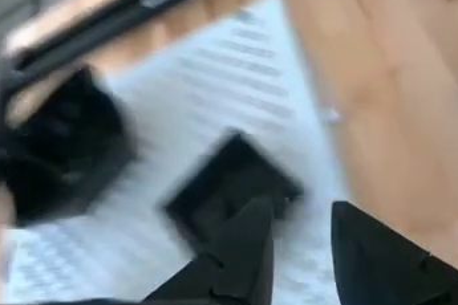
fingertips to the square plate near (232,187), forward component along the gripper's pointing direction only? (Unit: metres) 0.107
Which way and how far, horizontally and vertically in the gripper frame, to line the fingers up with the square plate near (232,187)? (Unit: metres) 0.027 to the left; 0.043 down
